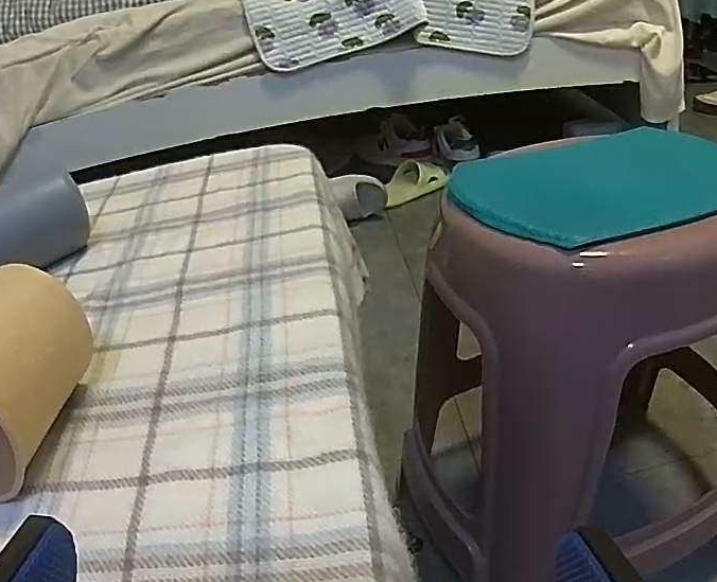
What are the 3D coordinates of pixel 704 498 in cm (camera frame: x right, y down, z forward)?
(37.9, 21.6, 61.3)

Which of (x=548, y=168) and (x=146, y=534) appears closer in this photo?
(x=146, y=534)

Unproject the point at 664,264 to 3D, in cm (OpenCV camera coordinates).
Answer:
(23.1, -2.3, 45.7)

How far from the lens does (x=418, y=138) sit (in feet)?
5.704

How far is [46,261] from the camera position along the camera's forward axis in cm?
43.1

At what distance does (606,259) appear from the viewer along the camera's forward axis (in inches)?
17.90

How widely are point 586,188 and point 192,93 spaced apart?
1096mm

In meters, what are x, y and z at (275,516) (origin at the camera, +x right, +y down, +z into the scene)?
(-0.030, 0.083, 0.231)

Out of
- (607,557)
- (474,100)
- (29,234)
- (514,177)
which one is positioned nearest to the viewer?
(607,557)

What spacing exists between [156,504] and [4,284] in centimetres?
12.3

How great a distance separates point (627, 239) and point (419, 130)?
4.395ft

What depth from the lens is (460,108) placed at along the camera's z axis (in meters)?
1.804

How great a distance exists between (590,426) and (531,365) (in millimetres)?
74

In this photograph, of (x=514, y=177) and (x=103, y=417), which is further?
(x=514, y=177)

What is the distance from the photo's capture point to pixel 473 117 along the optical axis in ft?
6.015

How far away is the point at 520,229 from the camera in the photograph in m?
0.487

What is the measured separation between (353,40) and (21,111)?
796 millimetres

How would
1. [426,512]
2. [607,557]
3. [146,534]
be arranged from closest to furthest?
[607,557], [146,534], [426,512]

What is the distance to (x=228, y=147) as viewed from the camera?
1501 millimetres

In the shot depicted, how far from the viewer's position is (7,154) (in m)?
1.401

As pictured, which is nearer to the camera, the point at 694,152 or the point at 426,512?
the point at 694,152

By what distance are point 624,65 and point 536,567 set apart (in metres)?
1.330

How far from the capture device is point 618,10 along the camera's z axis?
142.1 cm
